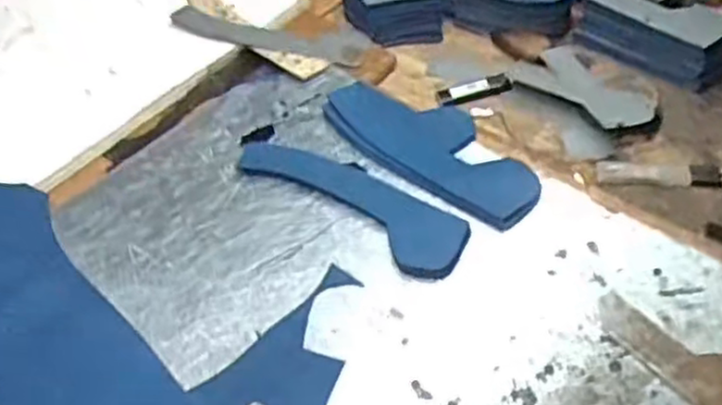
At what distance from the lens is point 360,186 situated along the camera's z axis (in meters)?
0.688

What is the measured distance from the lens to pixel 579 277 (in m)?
0.600

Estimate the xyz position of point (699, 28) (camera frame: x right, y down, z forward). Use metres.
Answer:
(0.342, -0.176, 0.740)

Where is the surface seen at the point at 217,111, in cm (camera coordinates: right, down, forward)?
(-15.0, -9.6, 77.0)

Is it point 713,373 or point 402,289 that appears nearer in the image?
point 713,373

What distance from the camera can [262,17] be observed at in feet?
2.782

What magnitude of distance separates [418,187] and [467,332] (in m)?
0.156

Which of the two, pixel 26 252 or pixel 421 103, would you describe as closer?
pixel 26 252

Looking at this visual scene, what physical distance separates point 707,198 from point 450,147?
0.786 feet

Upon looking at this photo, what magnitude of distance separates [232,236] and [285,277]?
7.2 centimetres

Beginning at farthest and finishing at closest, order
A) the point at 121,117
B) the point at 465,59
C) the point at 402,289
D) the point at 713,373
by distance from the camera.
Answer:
the point at 465,59 > the point at 121,117 > the point at 402,289 > the point at 713,373

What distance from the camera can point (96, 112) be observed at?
0.767 meters

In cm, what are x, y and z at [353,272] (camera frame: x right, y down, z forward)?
(-0.7, 6.0, 62.5)

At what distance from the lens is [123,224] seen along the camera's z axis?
680 millimetres

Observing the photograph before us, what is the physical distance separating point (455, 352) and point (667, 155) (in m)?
0.312

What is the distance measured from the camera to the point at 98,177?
2.364ft

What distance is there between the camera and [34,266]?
649 millimetres

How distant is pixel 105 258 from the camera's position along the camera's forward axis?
0.650 m

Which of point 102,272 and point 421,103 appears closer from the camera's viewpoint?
point 102,272

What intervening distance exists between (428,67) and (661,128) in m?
0.260

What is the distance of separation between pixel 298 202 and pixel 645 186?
1.084 ft

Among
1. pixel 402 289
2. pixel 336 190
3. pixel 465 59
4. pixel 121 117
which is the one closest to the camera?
pixel 402 289

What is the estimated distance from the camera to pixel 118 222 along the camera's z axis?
0.681m
